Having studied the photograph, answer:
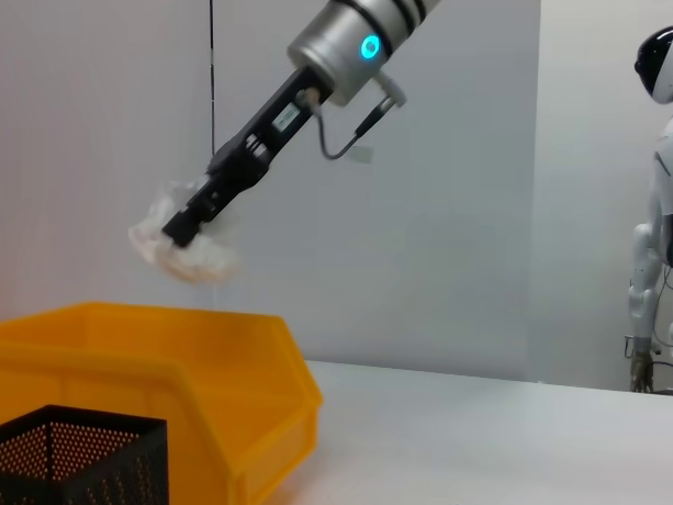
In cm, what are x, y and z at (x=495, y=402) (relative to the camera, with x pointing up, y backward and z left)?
(-15.2, -68.0, -16.1)

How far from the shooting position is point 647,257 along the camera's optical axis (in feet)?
6.892

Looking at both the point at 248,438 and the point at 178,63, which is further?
the point at 178,63

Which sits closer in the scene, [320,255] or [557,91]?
[320,255]

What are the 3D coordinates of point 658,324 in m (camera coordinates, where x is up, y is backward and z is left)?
(-0.226, -2.125, -1.008)

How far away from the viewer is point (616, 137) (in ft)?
7.441

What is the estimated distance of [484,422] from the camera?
62.3cm

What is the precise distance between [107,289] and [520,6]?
53.5 cm

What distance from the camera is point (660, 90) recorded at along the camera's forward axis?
1.884 m

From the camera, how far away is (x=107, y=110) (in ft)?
2.146

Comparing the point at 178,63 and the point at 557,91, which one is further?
the point at 557,91

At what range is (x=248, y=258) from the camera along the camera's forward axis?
2.776 feet

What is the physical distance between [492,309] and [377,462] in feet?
0.988

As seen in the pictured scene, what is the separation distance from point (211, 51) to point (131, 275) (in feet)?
1.039

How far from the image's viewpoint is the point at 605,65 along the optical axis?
7.411 feet

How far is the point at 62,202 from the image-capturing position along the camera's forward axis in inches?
23.65

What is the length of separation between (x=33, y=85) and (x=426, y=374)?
501 mm

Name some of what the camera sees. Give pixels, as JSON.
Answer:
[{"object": "wad", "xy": [202, 258]}]
